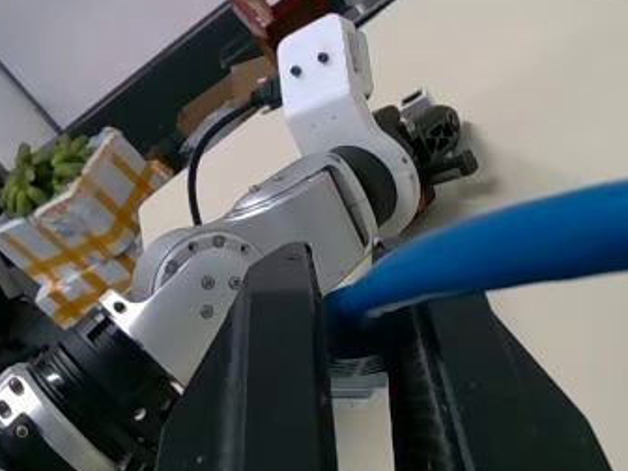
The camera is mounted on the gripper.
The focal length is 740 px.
the spot at 185,316 distance from lens	276 millimetres
the spot at 264,208 distance from lens	296 millimetres
the spot at 296,384 distance from lens	67 millimetres
